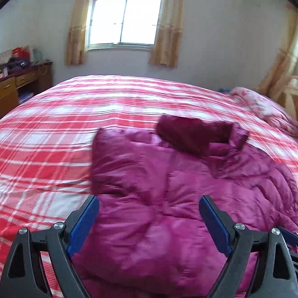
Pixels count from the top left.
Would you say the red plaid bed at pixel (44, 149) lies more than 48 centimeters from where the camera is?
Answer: No
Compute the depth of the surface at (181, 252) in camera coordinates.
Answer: 10.3 centimeters
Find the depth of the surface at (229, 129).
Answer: 28.5 centimeters
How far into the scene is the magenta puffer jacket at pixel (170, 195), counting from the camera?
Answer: 15.4 centimeters
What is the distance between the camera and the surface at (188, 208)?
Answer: 14.7 centimeters
